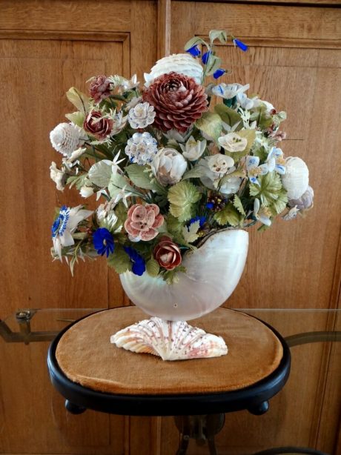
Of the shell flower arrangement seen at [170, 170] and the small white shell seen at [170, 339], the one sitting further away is the small white shell.
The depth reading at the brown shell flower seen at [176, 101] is 55.8 cm.
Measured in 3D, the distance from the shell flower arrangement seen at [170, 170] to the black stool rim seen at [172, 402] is 26.0 cm.
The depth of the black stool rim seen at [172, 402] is 59.8 cm.
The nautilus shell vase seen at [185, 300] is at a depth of 63.3 cm.
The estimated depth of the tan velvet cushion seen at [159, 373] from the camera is 63.2 cm.
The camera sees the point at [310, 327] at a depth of 84.5 cm.
